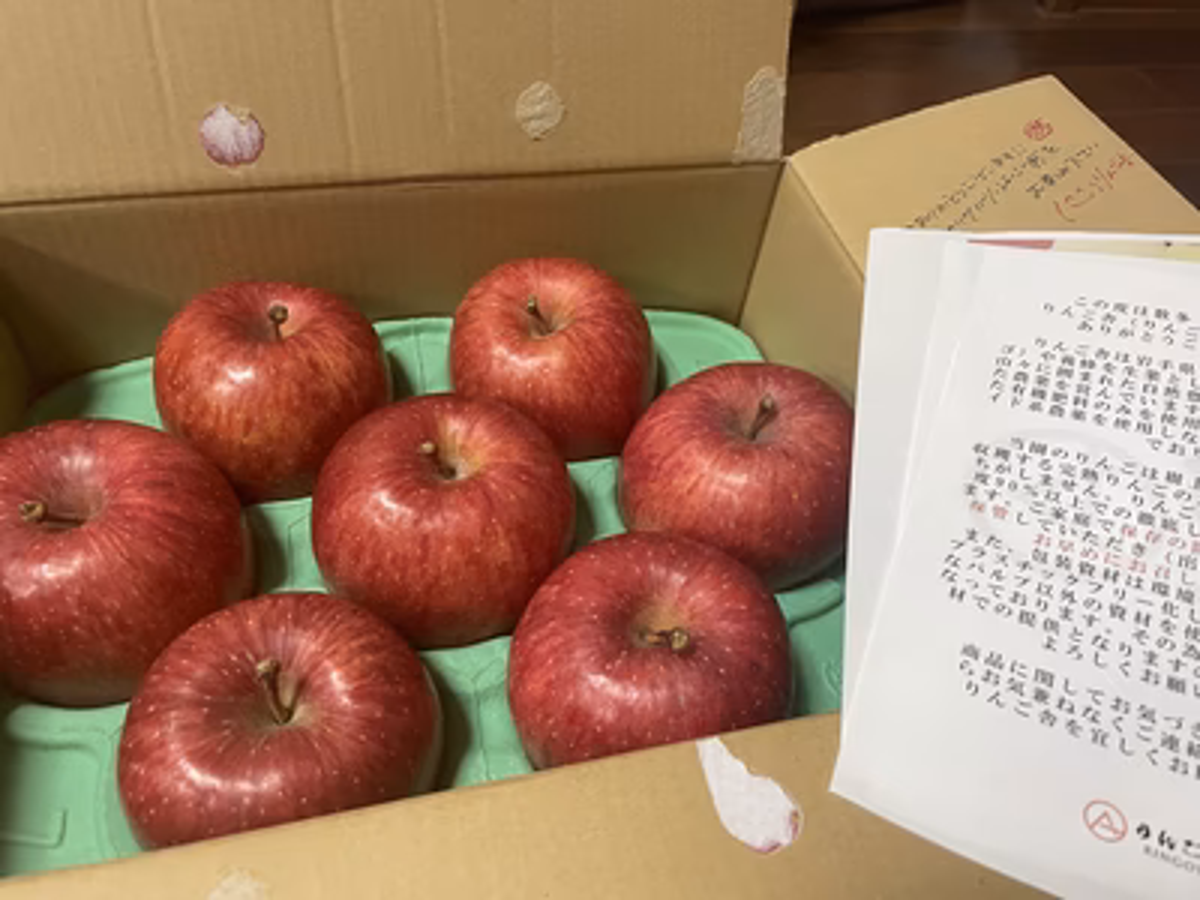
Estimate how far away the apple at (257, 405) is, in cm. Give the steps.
Opposite edges: (185, 303), (339, 438)
Physical size ≈ 7.9 cm
Size in the image = √((339 − 185)² + (438 − 303)²) = 205 px
Focal length ≈ 900 px
Distance from the camera = focal length × physical size / size in the image = 900 × 7.9 / 205 = 34.7 cm
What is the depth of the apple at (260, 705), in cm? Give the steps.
Opposite edges: (123, 723), (442, 723)
Physical size ≈ 9.0 cm
Size in the image = 442 − 123 = 319 px
Distance from the camera = focal length × physical size / size in the image = 900 × 9.0 / 319 = 25.4 cm
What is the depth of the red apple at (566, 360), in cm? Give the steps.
Opposite edges: (449, 359), (657, 360)
Physical size ≈ 8.7 cm
Size in the image = √((657 − 449)² + (360 − 359)²) = 208 px
Distance from the camera = focal length × physical size / size in the image = 900 × 8.7 / 208 = 37.6 cm
